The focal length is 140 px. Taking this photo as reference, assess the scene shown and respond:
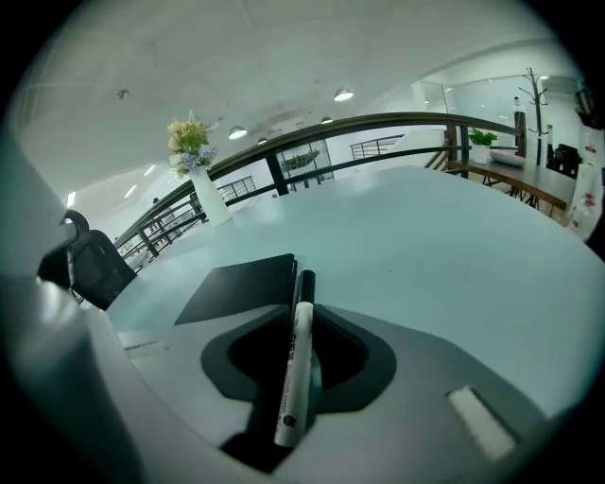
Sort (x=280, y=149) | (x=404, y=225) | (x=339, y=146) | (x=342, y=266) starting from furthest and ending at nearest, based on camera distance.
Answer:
(x=339, y=146), (x=280, y=149), (x=404, y=225), (x=342, y=266)

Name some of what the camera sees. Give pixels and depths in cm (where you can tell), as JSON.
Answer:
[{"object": "black cap", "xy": [306, 286]}, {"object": "notebook", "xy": [241, 287], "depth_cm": 15.9}]

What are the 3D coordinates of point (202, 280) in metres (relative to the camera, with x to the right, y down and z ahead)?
(-0.181, 0.079, 0.223)

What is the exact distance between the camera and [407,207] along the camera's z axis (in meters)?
0.229

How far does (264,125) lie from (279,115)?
25.81 inches

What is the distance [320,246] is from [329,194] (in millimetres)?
267

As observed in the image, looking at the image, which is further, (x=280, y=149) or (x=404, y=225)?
(x=280, y=149)

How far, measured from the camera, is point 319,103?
387.4 cm

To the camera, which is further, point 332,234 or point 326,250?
point 332,234

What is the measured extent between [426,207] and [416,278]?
0.572 ft

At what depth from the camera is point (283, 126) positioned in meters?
4.568

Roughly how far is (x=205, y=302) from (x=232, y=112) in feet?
16.352

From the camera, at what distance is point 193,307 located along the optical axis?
0.476 ft

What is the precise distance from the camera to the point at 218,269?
0.206 m

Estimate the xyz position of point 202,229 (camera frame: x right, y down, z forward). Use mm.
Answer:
(-466, -35, 588)

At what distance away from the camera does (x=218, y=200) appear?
0.518 m

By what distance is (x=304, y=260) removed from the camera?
0.631 feet

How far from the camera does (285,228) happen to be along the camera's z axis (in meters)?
0.304
